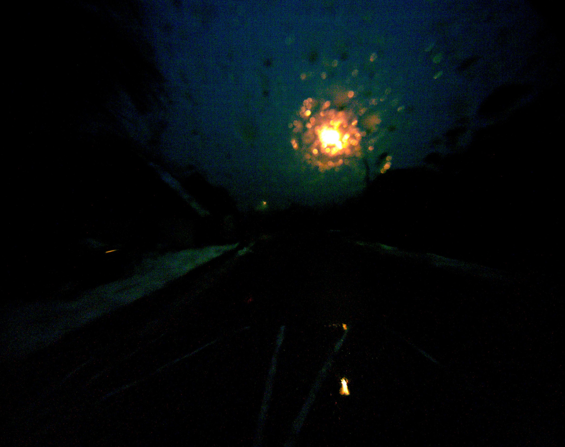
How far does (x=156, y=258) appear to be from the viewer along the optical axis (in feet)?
35.1

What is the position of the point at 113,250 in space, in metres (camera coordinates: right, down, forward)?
(-4.40, 0.64, 5.13)

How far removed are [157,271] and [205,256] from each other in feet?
10.5

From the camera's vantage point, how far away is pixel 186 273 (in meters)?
6.50

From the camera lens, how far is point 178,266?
292 inches

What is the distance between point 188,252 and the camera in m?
12.9

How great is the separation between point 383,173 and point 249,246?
105ft

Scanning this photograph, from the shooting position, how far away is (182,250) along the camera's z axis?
14.4m

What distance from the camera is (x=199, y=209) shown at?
15929 millimetres

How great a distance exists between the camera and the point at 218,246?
1685 centimetres

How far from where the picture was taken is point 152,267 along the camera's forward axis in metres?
7.88

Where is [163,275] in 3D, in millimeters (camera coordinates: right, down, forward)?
(-3663, 1530, 6070)

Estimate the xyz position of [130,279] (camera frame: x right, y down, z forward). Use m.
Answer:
(-4.24, 1.51, 5.51)

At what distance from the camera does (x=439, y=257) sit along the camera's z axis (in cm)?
825

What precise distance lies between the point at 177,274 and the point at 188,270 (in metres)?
0.62
